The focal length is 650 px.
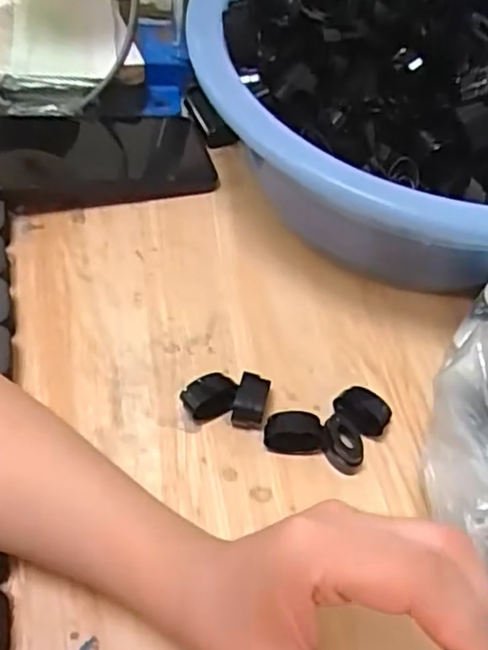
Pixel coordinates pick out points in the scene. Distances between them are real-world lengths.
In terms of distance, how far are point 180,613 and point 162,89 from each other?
44.6 cm

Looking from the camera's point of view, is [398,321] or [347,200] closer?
[347,200]

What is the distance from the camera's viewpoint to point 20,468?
274mm

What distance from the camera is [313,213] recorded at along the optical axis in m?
0.431

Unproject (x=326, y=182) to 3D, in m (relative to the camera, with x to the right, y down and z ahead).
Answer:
(0.046, -0.077, 0.369)

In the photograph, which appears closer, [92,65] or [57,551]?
[57,551]

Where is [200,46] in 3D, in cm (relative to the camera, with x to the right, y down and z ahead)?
(-2.6, -16.8, 42.9)

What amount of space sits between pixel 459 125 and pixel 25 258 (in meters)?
0.310

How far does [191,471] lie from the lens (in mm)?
361

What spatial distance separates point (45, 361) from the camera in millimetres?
398

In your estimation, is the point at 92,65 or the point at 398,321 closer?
the point at 398,321

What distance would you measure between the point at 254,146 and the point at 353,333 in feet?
0.453

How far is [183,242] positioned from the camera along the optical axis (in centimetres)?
47.7

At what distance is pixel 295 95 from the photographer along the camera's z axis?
0.442 m

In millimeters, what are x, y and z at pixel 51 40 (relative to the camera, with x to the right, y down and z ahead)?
(-150, -221, 560)

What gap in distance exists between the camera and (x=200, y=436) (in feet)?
1.230

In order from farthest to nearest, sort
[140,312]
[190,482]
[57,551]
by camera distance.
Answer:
[140,312], [190,482], [57,551]

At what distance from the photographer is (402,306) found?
0.462 m

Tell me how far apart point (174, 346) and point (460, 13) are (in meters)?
0.341

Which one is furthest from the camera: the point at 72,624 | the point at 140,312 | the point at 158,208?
the point at 158,208

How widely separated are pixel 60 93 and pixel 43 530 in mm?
356

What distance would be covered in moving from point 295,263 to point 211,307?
0.253 ft

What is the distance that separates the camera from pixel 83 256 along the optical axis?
46.3 centimetres
